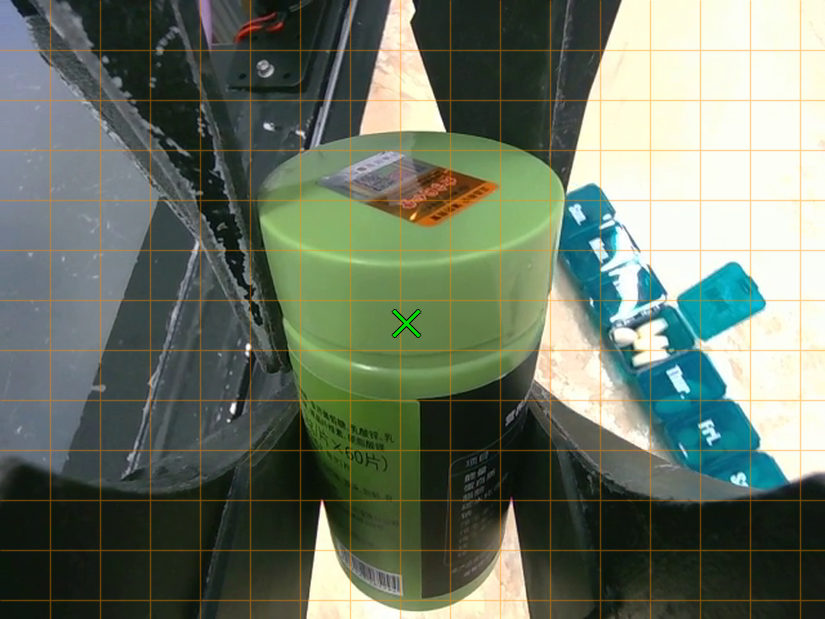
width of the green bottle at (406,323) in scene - 1.7 in
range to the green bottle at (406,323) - 2.7 in
